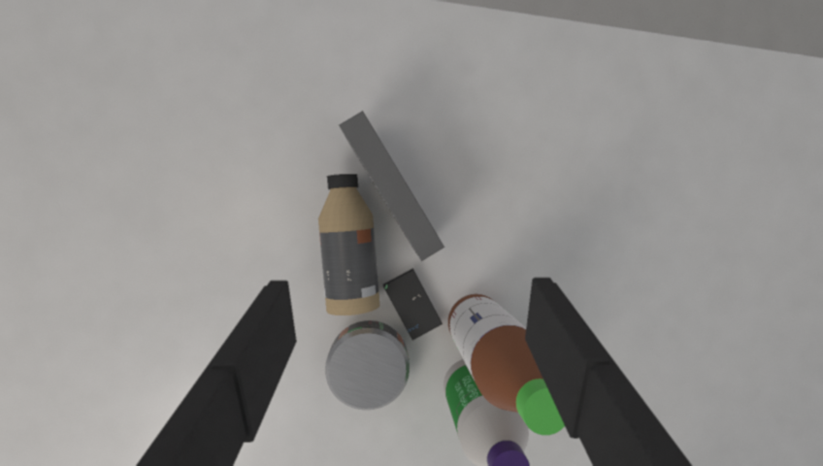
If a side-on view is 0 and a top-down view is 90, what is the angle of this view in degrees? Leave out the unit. 85
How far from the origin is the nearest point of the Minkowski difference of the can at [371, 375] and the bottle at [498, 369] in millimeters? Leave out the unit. 50
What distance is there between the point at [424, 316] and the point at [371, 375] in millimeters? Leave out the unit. 79
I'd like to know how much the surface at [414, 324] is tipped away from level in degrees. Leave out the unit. 0
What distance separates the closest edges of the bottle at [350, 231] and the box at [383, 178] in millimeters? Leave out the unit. 9
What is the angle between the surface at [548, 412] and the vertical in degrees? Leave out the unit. 90
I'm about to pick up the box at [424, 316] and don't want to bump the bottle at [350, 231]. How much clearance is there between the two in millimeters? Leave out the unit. 8
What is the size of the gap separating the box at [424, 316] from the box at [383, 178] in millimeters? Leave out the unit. 19
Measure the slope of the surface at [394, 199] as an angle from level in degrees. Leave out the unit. 0
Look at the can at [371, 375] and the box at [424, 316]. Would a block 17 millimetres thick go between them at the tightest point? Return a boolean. False
